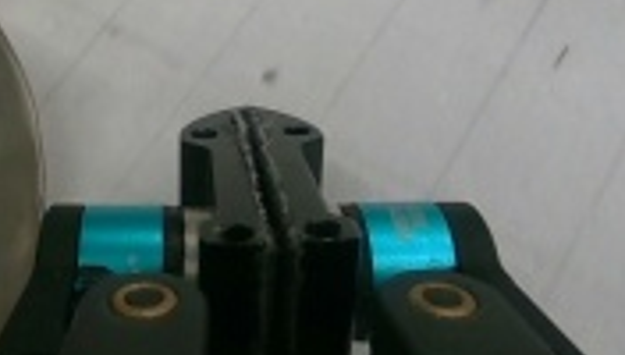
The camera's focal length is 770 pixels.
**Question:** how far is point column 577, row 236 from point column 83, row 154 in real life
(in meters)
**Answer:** 0.071

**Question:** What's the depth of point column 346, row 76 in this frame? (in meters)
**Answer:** 0.124

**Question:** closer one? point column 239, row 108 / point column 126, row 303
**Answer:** point column 126, row 303

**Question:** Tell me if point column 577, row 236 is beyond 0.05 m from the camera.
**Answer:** Yes.

